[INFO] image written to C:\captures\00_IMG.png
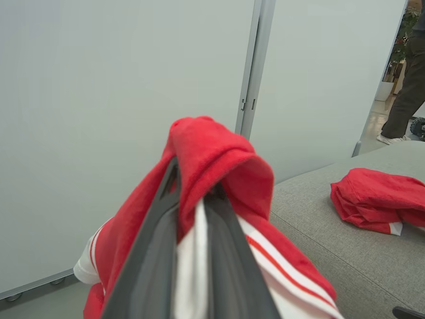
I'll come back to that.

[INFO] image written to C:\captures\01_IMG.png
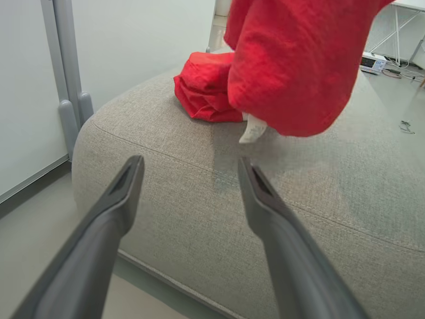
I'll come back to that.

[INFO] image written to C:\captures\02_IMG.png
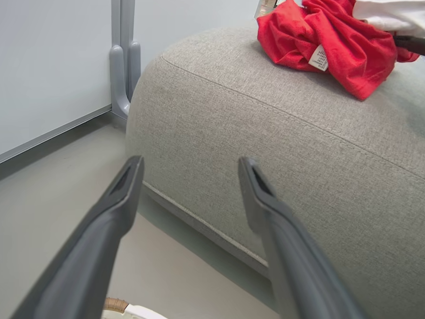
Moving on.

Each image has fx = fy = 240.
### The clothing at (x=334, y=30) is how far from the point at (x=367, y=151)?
14.7 cm.

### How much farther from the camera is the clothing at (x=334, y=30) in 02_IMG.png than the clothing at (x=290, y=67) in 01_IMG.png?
7.9 cm.

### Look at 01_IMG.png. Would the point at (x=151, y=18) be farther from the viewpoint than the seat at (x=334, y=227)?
Yes.

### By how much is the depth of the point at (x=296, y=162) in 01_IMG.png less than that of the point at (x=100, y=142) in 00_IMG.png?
19.4 cm.

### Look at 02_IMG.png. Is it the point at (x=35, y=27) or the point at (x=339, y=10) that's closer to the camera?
The point at (x=339, y=10).

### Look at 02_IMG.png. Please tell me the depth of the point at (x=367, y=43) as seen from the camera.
28.0 cm.

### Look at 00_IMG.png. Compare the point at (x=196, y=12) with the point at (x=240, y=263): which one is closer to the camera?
The point at (x=240, y=263).

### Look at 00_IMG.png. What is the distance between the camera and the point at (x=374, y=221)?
43.7 cm.

